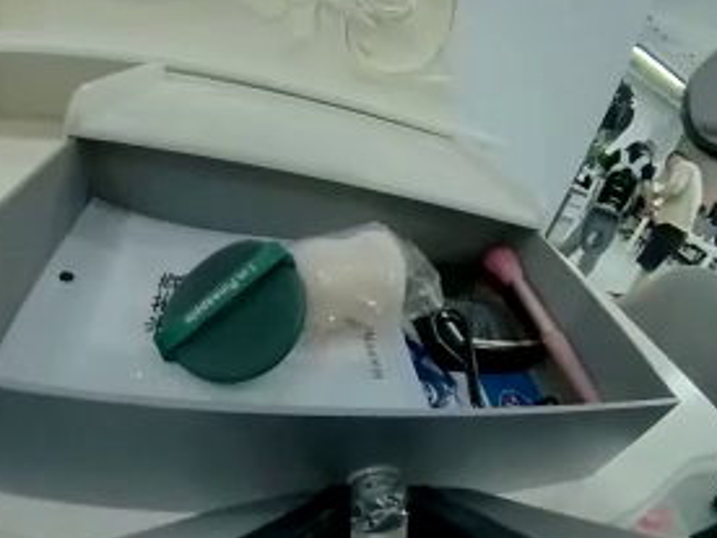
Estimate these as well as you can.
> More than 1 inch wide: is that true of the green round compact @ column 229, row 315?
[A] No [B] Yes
B
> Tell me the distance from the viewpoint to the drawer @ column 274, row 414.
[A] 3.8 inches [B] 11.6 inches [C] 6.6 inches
A
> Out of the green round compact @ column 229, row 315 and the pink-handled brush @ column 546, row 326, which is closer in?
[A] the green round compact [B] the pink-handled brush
A
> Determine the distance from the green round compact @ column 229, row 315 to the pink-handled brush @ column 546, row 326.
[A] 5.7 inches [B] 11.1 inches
A
